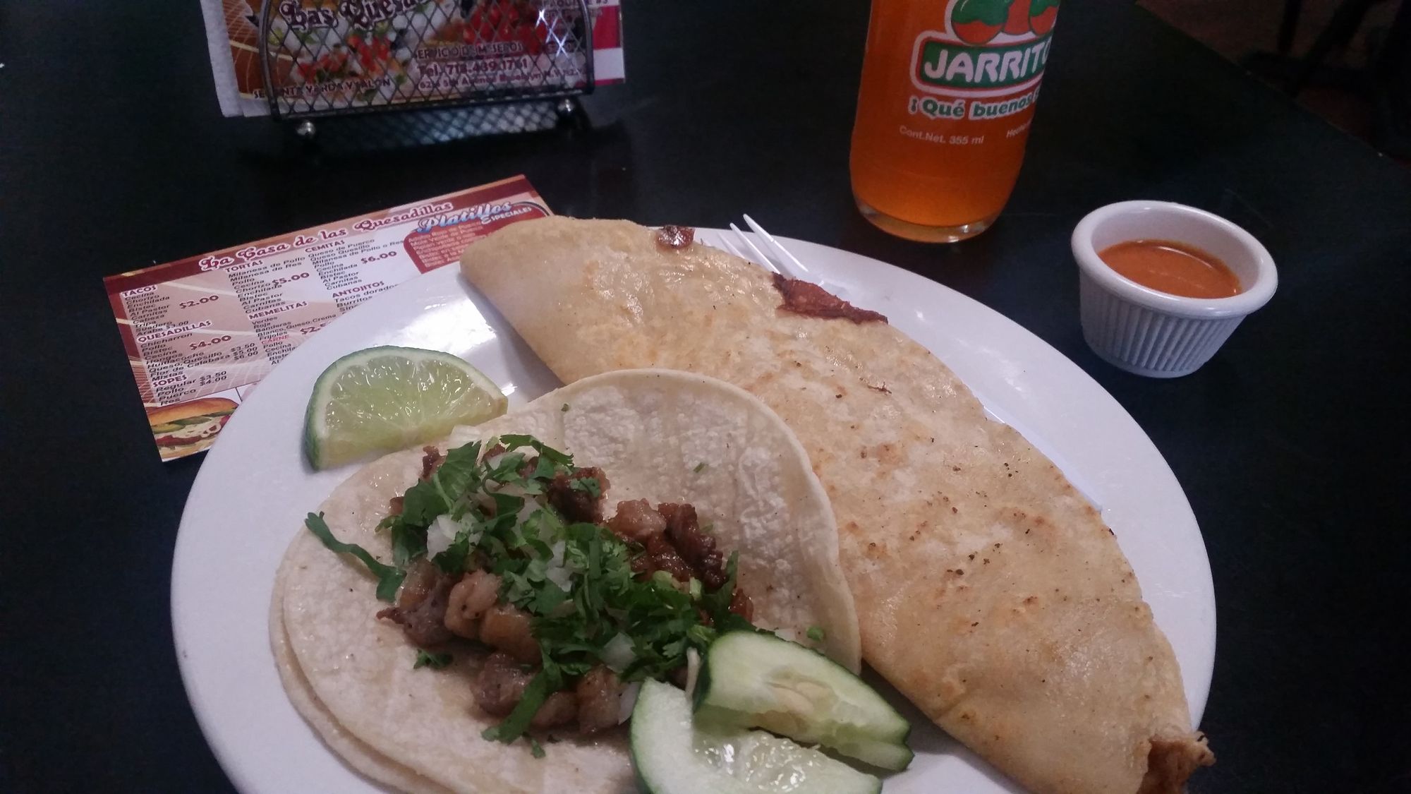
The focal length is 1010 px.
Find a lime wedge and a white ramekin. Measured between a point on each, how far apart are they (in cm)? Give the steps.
Lime wedge: at (392, 403), depth ≈ 27.4 cm
White ramekin: at (1153, 311), depth ≈ 30.6 cm
Offset across the image ≈ 22.2 cm
Depth offset = 30.6 - 27.4 = 3.2 cm
Total distance = sqrt(offset across the image^2 + depth offset^2) = sqrt(22.2^2 + 3.2^2) = 22.4 cm
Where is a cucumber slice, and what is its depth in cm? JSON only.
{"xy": [800, 696], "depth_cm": 21.1}
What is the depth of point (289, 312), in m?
0.33
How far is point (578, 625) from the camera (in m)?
0.23
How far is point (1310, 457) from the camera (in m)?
0.31
